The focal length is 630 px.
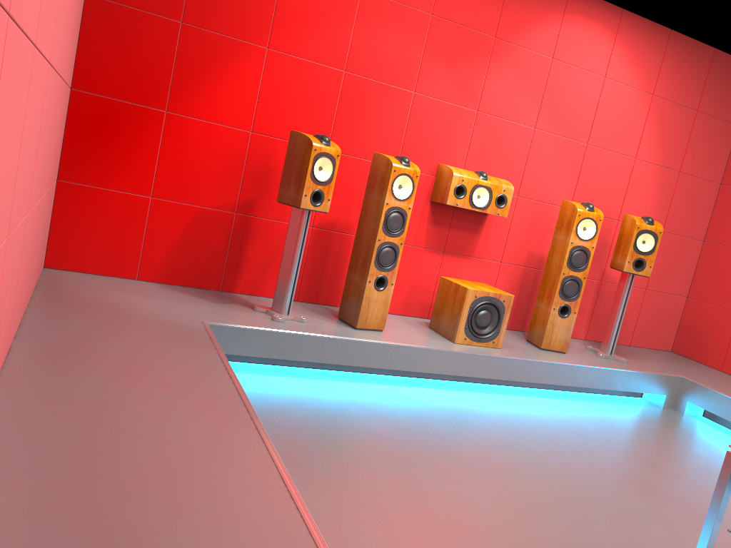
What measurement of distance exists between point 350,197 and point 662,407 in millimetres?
2697

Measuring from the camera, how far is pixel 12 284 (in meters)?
2.00

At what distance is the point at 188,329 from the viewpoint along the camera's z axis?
2.99 meters

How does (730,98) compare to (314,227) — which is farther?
(730,98)

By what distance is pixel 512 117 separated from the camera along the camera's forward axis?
4.48 meters

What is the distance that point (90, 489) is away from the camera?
150 centimetres

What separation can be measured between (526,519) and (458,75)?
9.63 ft

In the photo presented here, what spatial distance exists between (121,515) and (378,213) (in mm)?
2494

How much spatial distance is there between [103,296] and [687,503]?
2977mm

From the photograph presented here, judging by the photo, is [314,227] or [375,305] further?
[314,227]

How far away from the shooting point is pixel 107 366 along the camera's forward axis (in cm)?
230

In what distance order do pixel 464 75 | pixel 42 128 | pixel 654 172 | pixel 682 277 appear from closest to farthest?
pixel 42 128 → pixel 464 75 → pixel 654 172 → pixel 682 277

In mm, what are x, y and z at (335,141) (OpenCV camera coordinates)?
(-193, -844, 4033)

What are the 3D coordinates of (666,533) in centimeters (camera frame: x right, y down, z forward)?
(121, 104, 254)

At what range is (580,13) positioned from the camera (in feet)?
14.8

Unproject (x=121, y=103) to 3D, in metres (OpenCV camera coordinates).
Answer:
(-1.36, -0.95, 3.52)

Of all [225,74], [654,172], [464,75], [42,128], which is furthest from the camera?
[654,172]

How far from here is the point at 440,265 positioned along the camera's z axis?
4.52 m

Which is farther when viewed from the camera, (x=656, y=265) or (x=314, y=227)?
(x=656, y=265)

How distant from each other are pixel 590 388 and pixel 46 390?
3.65 m

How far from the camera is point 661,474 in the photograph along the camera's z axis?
126 inches

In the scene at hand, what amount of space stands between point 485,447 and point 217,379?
137cm

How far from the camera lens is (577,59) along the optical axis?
15.0 ft
